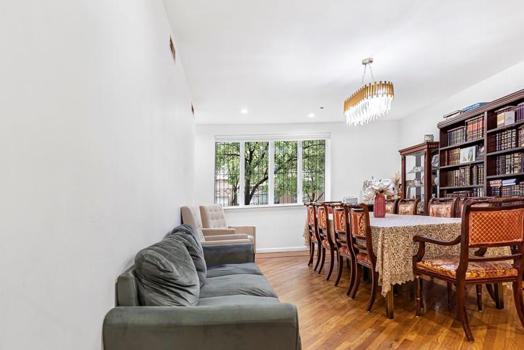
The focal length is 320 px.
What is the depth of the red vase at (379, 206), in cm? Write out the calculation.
Edge pixels: (379, 193), (379, 217)
True span ≈ 30.0 cm
Span in pixels = 217 − 193 = 24 px
Depth = focal length × true span / span in pixels = 320 × 30.0 / 24 = 400.0 cm
